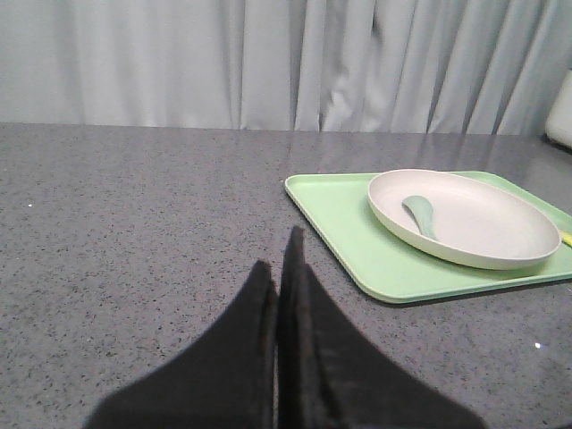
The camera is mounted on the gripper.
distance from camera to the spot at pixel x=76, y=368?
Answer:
29.7 cm
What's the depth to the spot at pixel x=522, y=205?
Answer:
58.0 cm
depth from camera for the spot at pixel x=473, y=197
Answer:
62.0 cm
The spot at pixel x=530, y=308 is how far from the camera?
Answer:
42.4 cm
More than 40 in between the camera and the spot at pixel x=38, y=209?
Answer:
no
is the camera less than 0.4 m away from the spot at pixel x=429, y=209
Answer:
no
